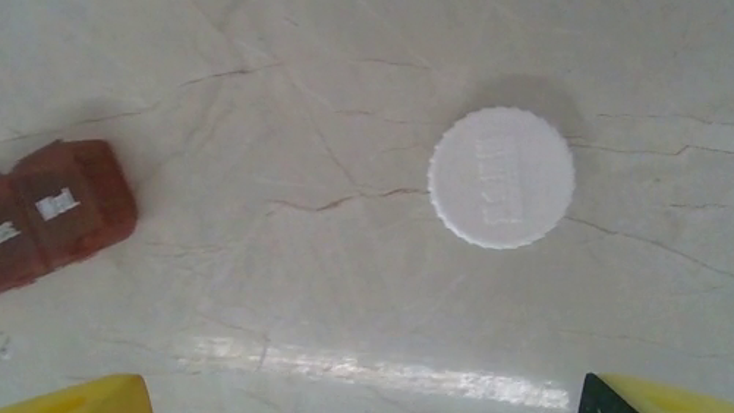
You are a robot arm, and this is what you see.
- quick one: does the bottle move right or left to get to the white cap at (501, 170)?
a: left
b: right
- b
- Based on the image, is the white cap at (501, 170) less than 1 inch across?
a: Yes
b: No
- b
